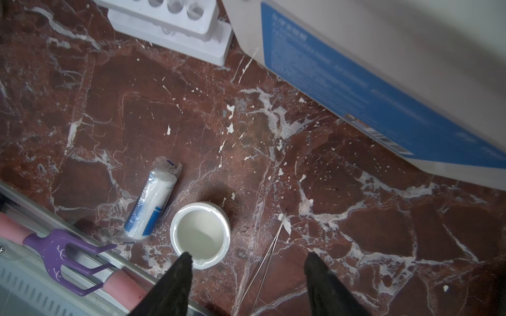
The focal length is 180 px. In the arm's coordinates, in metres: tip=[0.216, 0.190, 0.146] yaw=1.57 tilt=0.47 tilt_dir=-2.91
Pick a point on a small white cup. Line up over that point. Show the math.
Small white cup: at (199, 233)
Where the gripper would land: (256, 199)
Offset right in the picture ~ -0.072 m
Offset up in the picture ~ -0.041 m
Picture right, in the arm's axes = (cos(yaw), sin(yaw)) = (cos(1.57), sin(1.57)) = (0.001, 1.000)
Picture up, in the arm's axes = (-sin(yaw), cos(yaw)) = (-1.000, 0.001)
Move = offset right * picture right + offset up * picture up = -0.072 * (0.001, 1.000) + (-0.041) * (-1.000, 0.001) = (0.041, -0.072) m
Target = tip + move = (0.216, 0.190) + (0.041, -0.072) = (0.257, 0.118) m
Distance to move = sqrt(0.041**2 + (-0.072)**2) = 0.083 m
Lined up already (within 0.02 m)? 0.083 >= 0.02, so no
